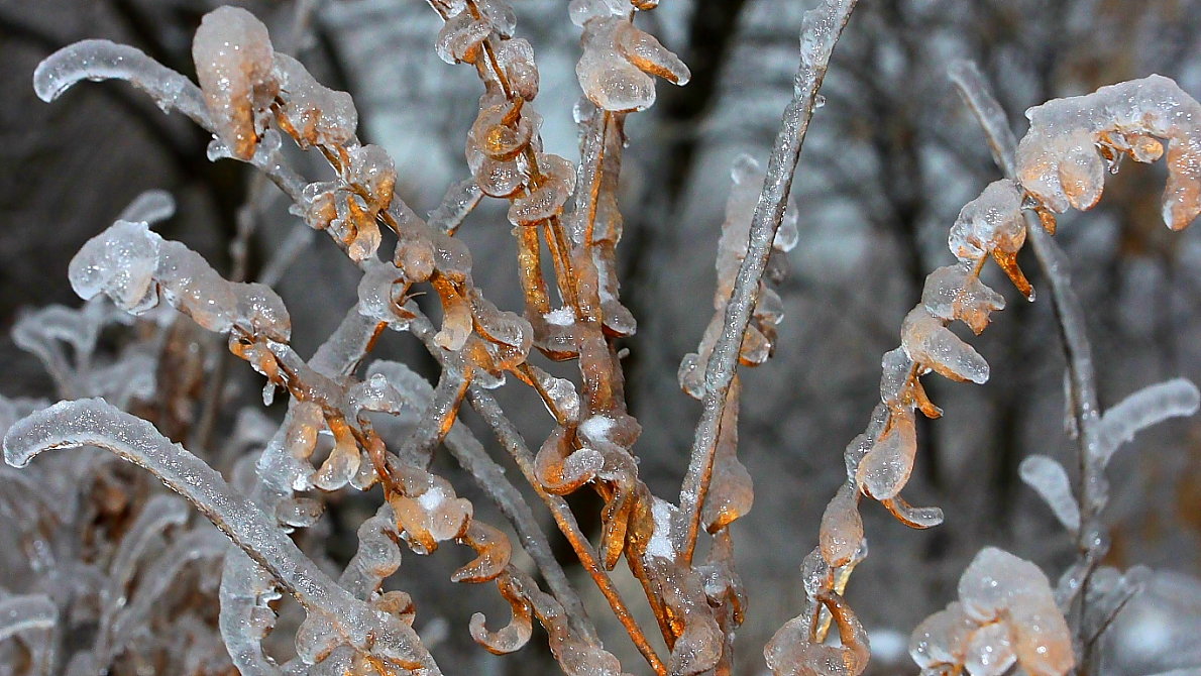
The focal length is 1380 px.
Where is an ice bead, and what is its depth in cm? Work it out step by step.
Pixel: (234, 75)
Edge pixels: (227, 6), (244, 158)
Apparent size = √((244 − 227)² + (158 − 6)²) = 153 px
Real size ≈ 1.8 cm
Distance = focal length × real size / apparent size = 1380 × 1.8 / 153 = 16.2 cm
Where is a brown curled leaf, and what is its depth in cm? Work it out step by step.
Pixel: (514, 626)
Edge pixels: (493, 653), (520, 585)
Apparent size = √((520 − 493)² + (653 − 585)²) = 73 px
Real size ≈ 1.1 cm
Distance = focal length × real size / apparent size = 1380 × 1.1 / 73 = 20.8 cm
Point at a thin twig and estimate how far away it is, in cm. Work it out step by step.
Pixel: (1061, 311)
Edge pixels: (969, 62), (1080, 608)
Apparent size = √((1080 − 969)² + (608 − 62)²) = 557 px
Real size ≈ 10.1 cm
Distance = focal length × real size / apparent size = 1380 × 10.1 / 557 = 25.0 cm
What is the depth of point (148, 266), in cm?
16.5
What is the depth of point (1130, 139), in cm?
16.7
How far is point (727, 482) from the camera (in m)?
0.208
